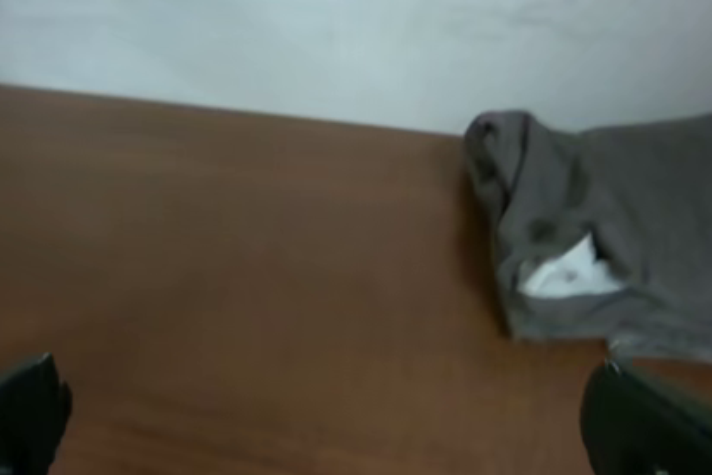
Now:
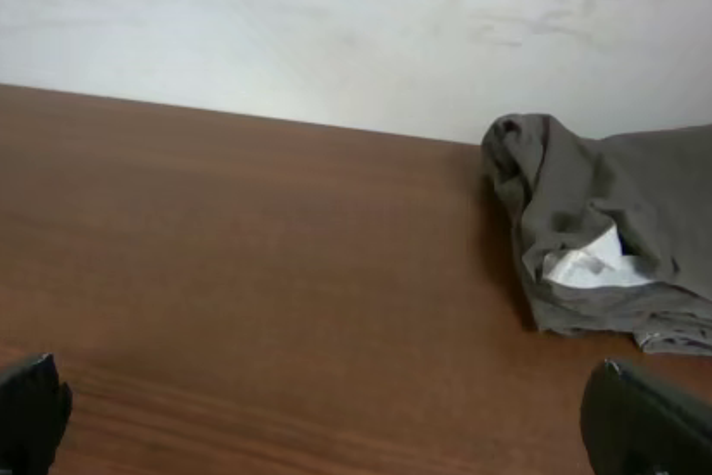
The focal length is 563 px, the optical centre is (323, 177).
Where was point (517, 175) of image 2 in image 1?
[496, 177]
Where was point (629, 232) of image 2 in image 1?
[603, 239]
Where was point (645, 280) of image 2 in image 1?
[616, 286]
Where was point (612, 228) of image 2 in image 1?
[586, 238]
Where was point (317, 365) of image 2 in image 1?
[300, 380]
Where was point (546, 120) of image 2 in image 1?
[525, 119]
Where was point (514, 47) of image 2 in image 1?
[495, 40]
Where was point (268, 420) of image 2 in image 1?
[253, 439]
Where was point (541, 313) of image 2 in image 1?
[516, 321]
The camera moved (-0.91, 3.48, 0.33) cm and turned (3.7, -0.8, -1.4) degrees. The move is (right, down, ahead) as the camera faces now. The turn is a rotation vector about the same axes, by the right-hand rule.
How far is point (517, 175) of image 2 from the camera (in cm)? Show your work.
Same point in image 1: (496, 177)
Lens distortion: small
Without the rotation = (496, 177) rotated by (-3.7, 0.8, 1.4) degrees = (505, 218)
Disparity in y = 218 - 175 = 43 px
Pixels from centre = 218 - 177 = 41 px
Depth = (focal length * move down - pixels from centre * move ahead) / disparity = (563 * 3.48 - 41 * 0.33) / 43 = (1959.24 - 13.53) / 43 = 1945.71 / 43 = 45.2 cm
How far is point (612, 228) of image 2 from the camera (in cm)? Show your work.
Same point in image 1: (586, 238)
Lens distortion: small
Without the rotation = (586, 238) rotated by (-3.7, 0.8, 1.4) degrees = (596, 282)
Disparity in y = 282 - 228 = 54 px
Pixels from centre = 282 - 177 = 105 px
Depth = (focal length * move down - pixels from centre * move ahead) / disparity = (563 * 3.48 - 105 * 0.33) / 54 = (1959.24 - 34.65) / 54 = 1924.59 / 54 = 35.6 cm
